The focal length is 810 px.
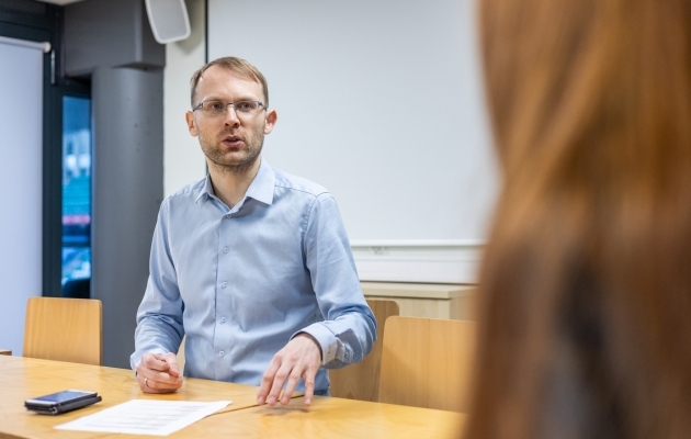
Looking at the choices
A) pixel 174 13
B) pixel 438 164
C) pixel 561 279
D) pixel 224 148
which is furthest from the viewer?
pixel 174 13

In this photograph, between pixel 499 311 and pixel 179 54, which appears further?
pixel 179 54

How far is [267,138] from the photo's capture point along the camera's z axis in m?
4.82

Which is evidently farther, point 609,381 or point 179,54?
point 179,54

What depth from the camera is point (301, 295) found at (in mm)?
2400

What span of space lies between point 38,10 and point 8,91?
23.1 inches

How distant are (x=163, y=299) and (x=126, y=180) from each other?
273cm

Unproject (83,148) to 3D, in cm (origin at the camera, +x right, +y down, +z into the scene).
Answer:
(-185, -50, 569)

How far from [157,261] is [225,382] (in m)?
0.55

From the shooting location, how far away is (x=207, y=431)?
1.63 metres

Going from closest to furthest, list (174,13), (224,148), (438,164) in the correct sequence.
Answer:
(224,148) < (438,164) < (174,13)

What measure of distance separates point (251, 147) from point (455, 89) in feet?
5.84

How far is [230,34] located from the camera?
4.97m

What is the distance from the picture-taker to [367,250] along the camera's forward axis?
4348 millimetres

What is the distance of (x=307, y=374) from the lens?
6.14ft

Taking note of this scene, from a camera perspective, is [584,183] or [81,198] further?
[81,198]

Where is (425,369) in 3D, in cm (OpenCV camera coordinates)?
(21, 39, 212)

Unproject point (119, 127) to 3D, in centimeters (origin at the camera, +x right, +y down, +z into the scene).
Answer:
(-143, -58, 509)

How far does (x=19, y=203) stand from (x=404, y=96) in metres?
2.74

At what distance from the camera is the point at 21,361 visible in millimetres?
2697

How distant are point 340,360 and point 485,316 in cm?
172

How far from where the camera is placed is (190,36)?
5.12 m

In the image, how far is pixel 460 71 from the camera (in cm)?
384
